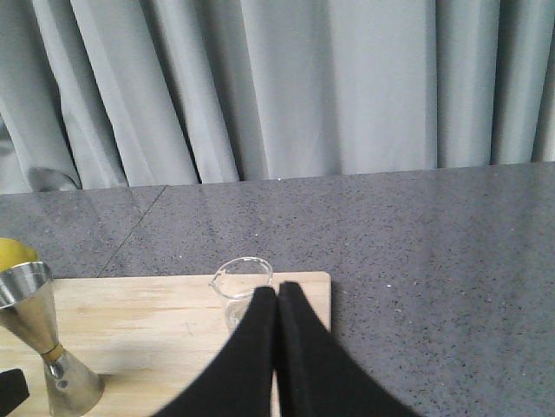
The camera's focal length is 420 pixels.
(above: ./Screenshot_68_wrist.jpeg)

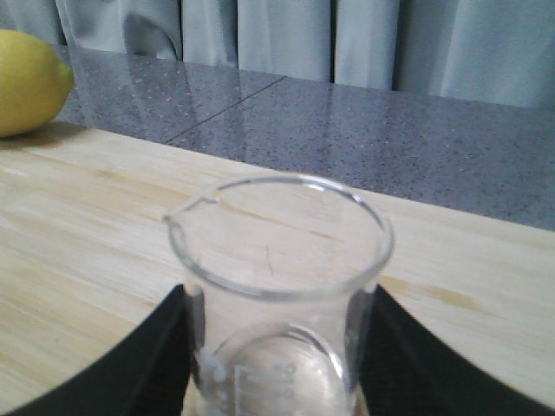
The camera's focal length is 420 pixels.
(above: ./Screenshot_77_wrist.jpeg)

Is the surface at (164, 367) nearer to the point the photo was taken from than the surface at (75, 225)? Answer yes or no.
Yes.

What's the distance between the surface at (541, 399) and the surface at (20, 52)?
30.4 cm.

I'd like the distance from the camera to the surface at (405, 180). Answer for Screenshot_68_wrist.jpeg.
59.6 cm.

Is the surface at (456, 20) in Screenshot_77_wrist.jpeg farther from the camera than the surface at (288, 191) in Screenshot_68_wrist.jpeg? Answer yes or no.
No.

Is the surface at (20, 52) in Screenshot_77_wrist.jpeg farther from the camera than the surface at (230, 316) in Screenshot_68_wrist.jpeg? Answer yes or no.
No.

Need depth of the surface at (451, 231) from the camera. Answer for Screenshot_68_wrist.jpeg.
48.1 cm.

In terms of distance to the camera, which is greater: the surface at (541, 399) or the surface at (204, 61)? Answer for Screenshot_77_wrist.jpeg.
The surface at (204, 61).

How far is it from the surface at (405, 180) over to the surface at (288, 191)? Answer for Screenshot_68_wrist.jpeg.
16.5 cm.

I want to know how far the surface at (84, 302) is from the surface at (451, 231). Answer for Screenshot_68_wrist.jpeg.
40.0 cm.

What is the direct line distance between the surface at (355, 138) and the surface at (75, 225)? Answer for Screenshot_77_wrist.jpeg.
21.4 cm.

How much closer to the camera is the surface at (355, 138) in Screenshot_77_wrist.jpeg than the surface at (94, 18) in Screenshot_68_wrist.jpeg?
21.9 cm.

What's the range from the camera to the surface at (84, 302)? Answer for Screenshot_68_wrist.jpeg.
43.3 cm.

